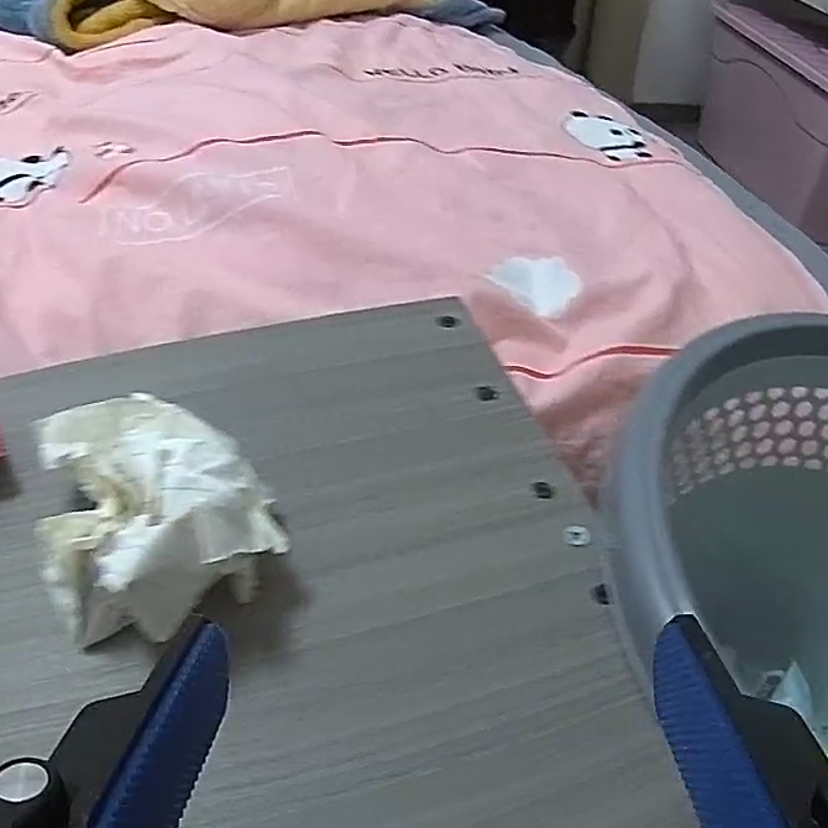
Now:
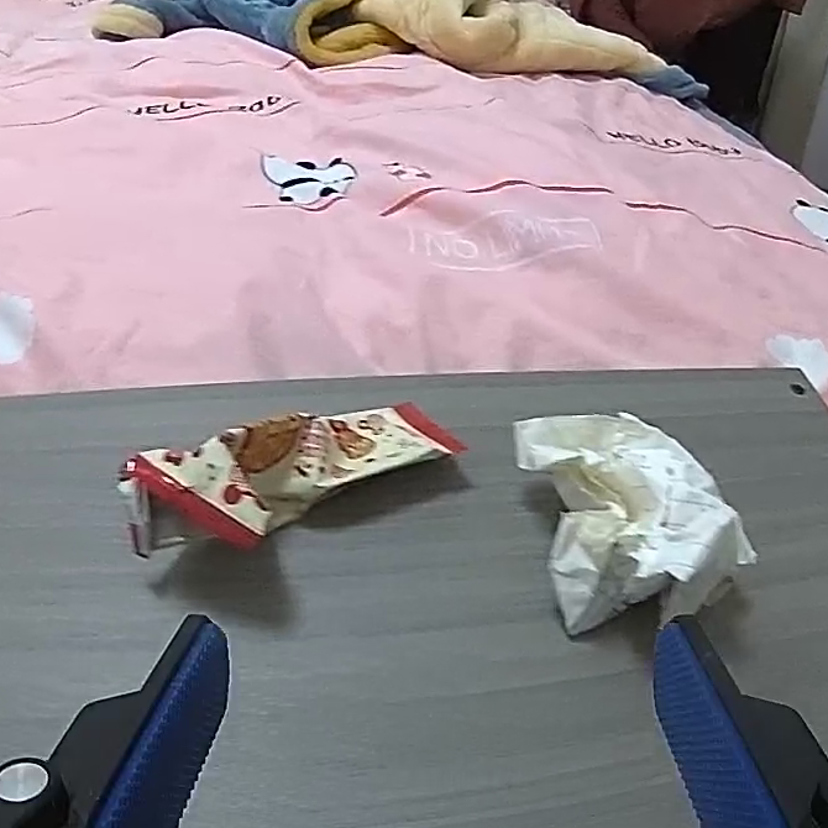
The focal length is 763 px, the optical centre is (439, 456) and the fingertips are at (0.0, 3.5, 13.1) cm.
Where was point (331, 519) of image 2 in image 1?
out of view
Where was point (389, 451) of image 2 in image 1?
out of view
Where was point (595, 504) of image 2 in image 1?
[94, 502]
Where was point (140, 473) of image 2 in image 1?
out of view
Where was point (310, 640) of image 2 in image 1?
out of view
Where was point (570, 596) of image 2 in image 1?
[62, 608]
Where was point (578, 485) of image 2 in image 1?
[81, 482]
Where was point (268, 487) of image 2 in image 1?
out of view
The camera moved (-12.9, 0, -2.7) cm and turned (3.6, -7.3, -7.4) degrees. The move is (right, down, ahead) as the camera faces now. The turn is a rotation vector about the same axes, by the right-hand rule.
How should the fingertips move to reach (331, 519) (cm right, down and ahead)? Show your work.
Same point in image 1: out of view, so can't triangulate
Estimated depth ≈ 26.5 cm
Right of the camera = (x - centre x) · depth / focal length = (331 - 439) · 26.5 / 763 = -3.8 cm
Down from the camera = (y - centre y) · depth / focal length = (519 - 456) · 26.5 / 763 = 2.2 cm
From the fingertips = (right, down, depth) - fingertips = (-3.8, 2.2, 26.5) - (0.0, 3.5, 13.1) = (-3.8, -1.3, 13.4) cm
Would closing now pinch that exact spot? no
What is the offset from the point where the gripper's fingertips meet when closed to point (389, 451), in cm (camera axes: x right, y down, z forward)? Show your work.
Same point in image 1: out of view, so can't triangulate
Estimated depth ≈ 27.5 cm
Right of the camera = (x - centre x) · depth / focal length = (389 - 439) · 27.5 / 763 = -1.8 cm
Down from the camera = (y - centre y) · depth / focal length = (451 - 456) · 27.5 / 763 = -0.2 cm
From the fingertips = (right, down, depth) - fingertips = (-1.8, -0.2, 27.5) - (0.0, 3.5, 13.1) = (-1.8, -3.7, 14.4) cm
Would closing now pinch that exact spot? no
